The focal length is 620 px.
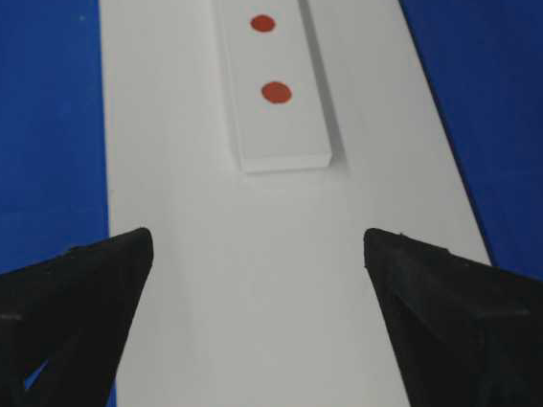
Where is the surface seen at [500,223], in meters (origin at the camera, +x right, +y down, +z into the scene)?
(0.143, 0.013, 0.389)

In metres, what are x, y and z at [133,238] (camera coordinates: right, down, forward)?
(-0.032, 0.008, 0.142)

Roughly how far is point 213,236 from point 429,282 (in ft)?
0.885

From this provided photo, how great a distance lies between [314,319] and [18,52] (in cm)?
28.0

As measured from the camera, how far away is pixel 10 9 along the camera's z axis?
458 millimetres

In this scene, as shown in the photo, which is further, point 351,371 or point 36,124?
point 36,124

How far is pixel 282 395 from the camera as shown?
326mm

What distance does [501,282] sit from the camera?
102mm

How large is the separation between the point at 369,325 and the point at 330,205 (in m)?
0.079

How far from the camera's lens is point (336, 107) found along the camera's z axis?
423 mm

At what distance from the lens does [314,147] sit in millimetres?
385

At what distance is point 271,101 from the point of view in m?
0.403

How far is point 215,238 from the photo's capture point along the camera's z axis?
37.0 centimetres

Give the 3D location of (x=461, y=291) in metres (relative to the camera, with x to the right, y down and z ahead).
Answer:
(0.030, 0.014, 0.098)

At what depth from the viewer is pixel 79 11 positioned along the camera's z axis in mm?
460

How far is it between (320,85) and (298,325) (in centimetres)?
17.2

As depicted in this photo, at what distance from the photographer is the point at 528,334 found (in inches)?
3.25

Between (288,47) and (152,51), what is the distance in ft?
0.320

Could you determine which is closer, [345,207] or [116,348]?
[116,348]

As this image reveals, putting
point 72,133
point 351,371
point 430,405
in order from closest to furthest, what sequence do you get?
1. point 430,405
2. point 351,371
3. point 72,133

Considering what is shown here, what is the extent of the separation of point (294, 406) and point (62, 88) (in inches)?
10.24

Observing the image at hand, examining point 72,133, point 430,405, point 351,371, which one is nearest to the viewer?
point 430,405

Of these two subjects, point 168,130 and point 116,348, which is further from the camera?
point 168,130
